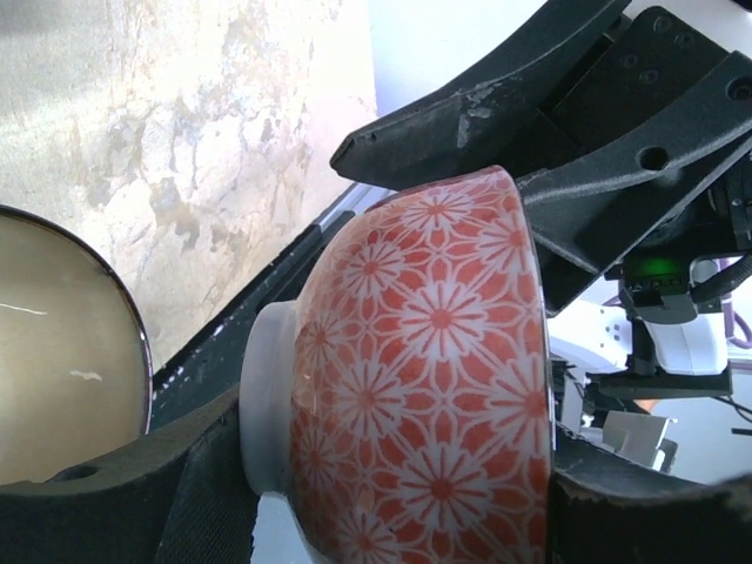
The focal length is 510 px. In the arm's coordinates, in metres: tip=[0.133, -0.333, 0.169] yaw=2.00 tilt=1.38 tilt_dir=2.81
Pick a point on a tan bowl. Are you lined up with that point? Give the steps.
Tan bowl: at (24, 353)
Going straight down, the gripper lands at: (64, 352)
Gap right in the image ≈ -0.005 m
Gap up in the image ≈ 0.000 m
Image right, in the arm's axes = (cos(yaw), sin(yaw)) = (cos(2.00), sin(2.00)) = (-0.416, 0.909)
Image up, in the arm's axes = (-sin(yaw), cos(yaw)) = (-0.909, -0.416)
Move = gap right × image right + gap up × image up = -0.005 × (-0.416, 0.909) + 0.000 × (-0.909, -0.416) = (0.002, -0.005) m
New position = tip + move = (0.133, -0.333) + (0.002, -0.005) = (0.135, -0.338) m
Length of the move = √(0.002² + (-0.005)²) = 0.005 m
Lined up (within 0.02 m)? 0.005 < 0.02, so yes
